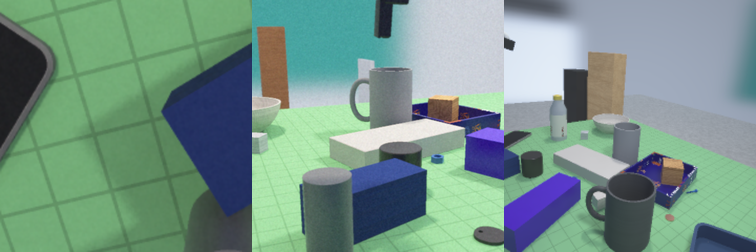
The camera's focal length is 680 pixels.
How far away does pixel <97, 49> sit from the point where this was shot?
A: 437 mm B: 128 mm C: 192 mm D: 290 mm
D: 290 mm
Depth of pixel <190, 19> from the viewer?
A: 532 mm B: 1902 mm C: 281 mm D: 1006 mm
C: 281 mm
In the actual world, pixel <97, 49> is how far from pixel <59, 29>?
17 mm
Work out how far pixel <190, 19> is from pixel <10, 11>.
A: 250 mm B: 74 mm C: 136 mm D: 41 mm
B: 74 mm
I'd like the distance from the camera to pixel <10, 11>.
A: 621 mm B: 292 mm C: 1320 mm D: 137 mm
B: 292 mm
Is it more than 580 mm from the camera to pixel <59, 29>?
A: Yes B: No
B: No
